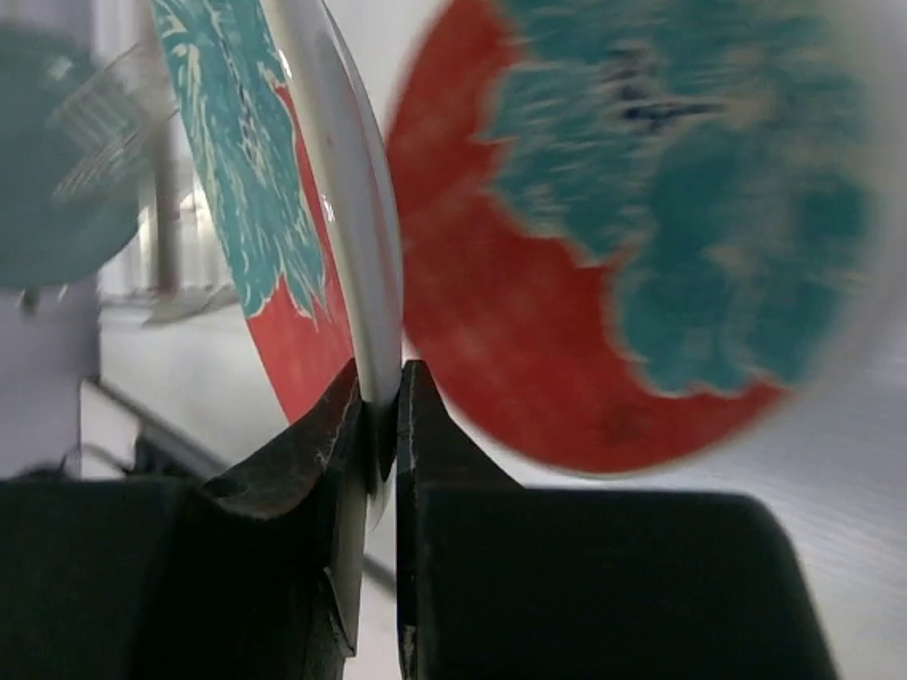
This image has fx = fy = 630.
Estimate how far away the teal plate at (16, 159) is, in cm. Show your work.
Physical span: about 21.5 cm
Edges: (16, 24), (16, 289)
Span in the image = 289 - 24 = 265 px
Depth = focal length * physical span / span in the image = 630 * 21.5 / 265 = 51.1 cm
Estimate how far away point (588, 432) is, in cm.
23.8
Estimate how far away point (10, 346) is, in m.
0.724
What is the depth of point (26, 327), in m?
0.732
